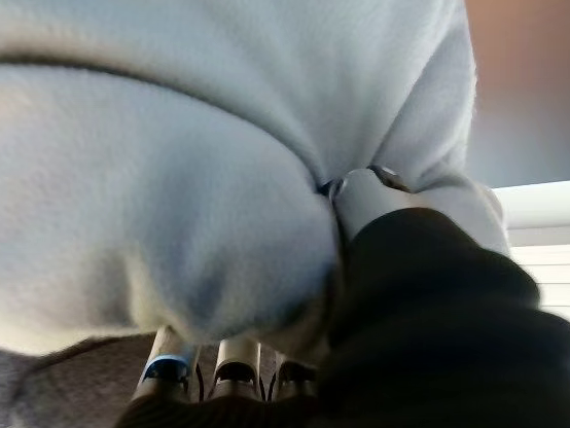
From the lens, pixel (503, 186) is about 26.4 inches away.
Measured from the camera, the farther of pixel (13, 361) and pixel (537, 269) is pixel (537, 269).
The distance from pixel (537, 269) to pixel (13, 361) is 52.1 inches.
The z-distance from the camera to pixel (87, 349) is 15.1 inches.
